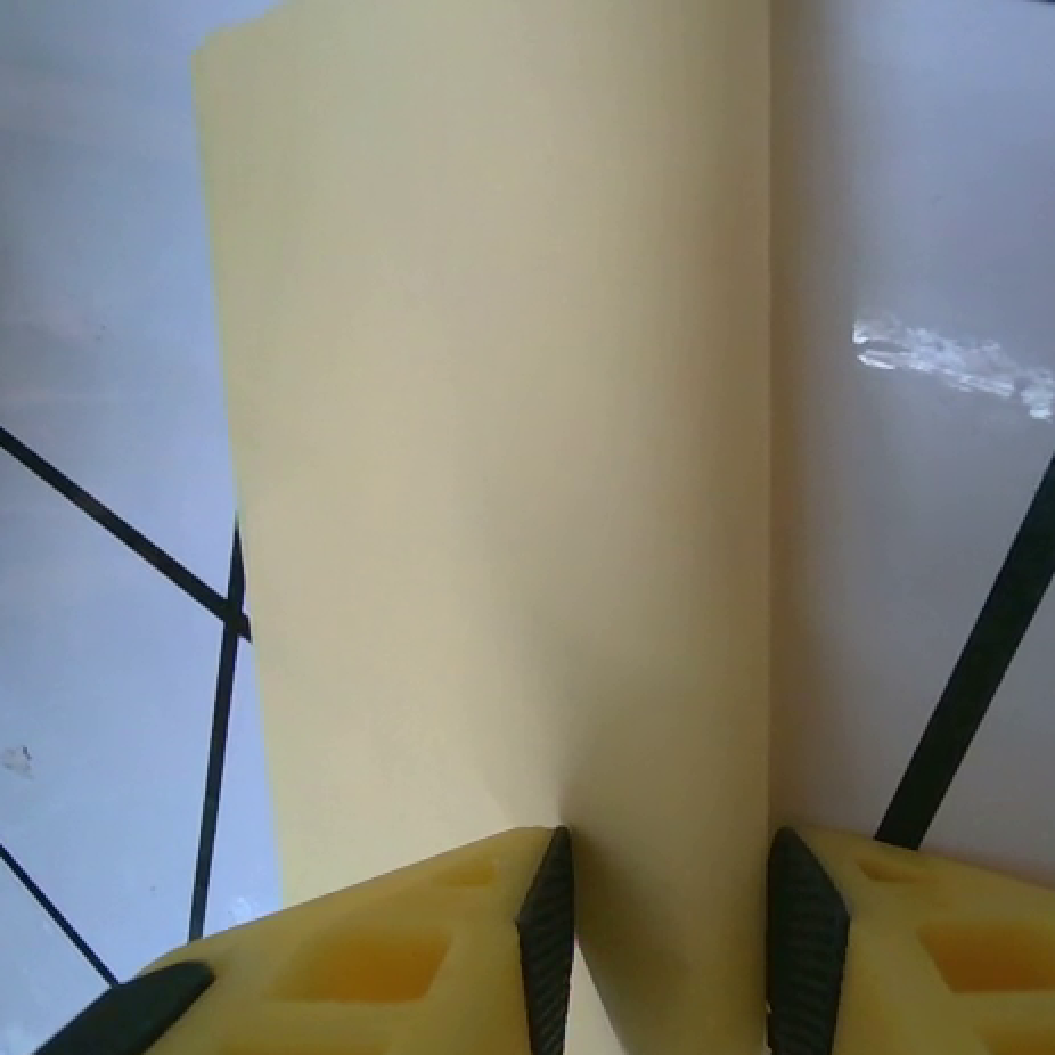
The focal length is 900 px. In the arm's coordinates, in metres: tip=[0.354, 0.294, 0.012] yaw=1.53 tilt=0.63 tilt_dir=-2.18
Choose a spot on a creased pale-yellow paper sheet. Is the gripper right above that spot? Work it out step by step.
Creased pale-yellow paper sheet: at (486, 187)
Spot straight below the gripper: (684, 870)
Offset right in the picture ~ -0.022 m
Offset up in the picture ~ 0.070 m
Picture right, in the arm's axes = (cos(yaw), sin(yaw)) = (cos(1.53), sin(1.53)) = (0.041, 0.999)
Picture up, in the arm's axes = (-sin(yaw), cos(yaw)) = (-0.999, 0.041)
Move = offset right * picture right + offset up * picture up = -0.022 * (0.041, 0.999) + 0.070 * (-0.999, 0.041) = (-0.071, -0.019) m
Target = tip + move = (0.354, 0.294) + (-0.071, -0.019) = (0.283, 0.275) m
Length of the move = sqrt((-0.071)**2 + (-0.019)**2) = 0.073 m
Lined up (within 0.02 m)? 0.073 >= 0.02, so no
